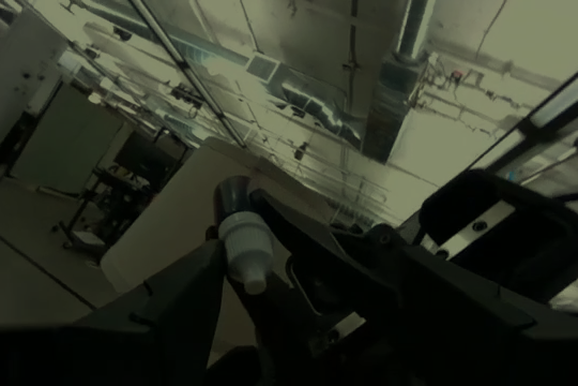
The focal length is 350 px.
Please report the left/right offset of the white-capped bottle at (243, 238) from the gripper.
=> left 2.2 cm
